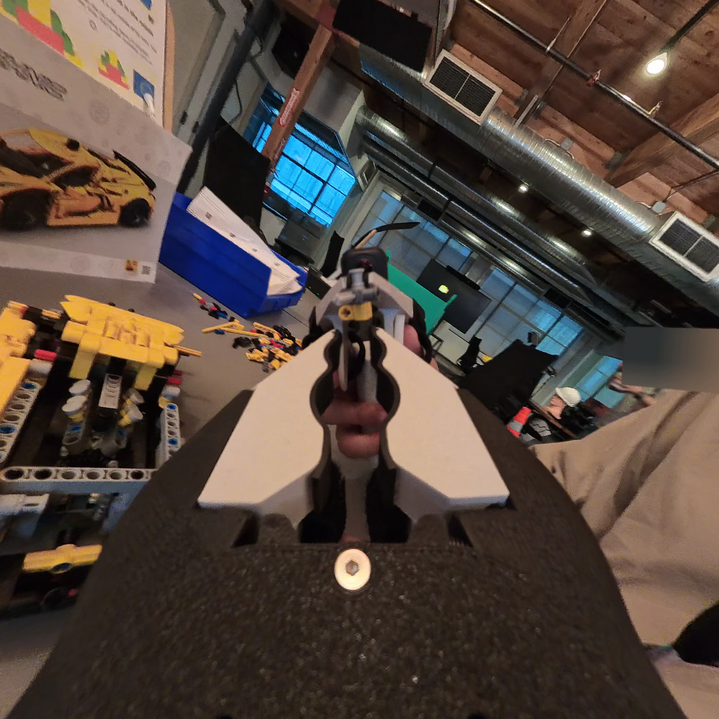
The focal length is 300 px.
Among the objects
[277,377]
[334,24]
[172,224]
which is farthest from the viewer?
[334,24]

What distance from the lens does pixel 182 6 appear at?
133.63 inches

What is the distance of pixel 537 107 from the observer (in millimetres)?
3072

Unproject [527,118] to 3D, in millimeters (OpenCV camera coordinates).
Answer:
(1712, -2452, 3075)

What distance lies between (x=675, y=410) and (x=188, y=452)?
1.367 feet

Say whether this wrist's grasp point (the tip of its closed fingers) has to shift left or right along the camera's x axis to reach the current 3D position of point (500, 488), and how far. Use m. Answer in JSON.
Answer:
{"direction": "right", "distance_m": 0.031}

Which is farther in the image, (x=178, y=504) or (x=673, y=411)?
(x=673, y=411)

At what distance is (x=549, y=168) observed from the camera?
9.899 feet

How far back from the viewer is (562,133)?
11.094 feet

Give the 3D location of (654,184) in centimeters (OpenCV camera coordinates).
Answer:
(316.6, -188.1, 323.4)

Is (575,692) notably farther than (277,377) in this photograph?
No

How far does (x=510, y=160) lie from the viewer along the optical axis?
3195 millimetres

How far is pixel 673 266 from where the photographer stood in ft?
10.00

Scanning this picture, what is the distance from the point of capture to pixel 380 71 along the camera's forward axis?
10.472 ft

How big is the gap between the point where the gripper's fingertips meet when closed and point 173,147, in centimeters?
40.4

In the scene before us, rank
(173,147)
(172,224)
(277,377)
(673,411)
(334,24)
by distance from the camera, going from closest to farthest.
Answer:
1. (277,377)
2. (673,411)
3. (173,147)
4. (172,224)
5. (334,24)

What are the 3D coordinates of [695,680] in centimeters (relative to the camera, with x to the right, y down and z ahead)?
(19.0, 18.2, 17.1)

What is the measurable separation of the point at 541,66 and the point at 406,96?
1.31 meters

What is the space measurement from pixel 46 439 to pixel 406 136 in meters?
5.92

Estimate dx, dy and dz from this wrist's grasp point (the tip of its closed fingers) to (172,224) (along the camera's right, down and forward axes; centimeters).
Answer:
(-30.4, -20.5, 33.8)

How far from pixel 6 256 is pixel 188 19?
208.63 inches

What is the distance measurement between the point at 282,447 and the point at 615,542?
32.8 cm

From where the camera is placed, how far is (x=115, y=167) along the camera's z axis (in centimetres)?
32.5

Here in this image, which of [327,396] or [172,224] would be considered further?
[172,224]

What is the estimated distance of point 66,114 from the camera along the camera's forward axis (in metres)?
0.26

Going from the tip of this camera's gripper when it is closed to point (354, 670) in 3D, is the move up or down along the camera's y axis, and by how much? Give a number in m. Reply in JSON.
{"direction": "down", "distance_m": 0.055}

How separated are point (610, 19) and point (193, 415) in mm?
3955
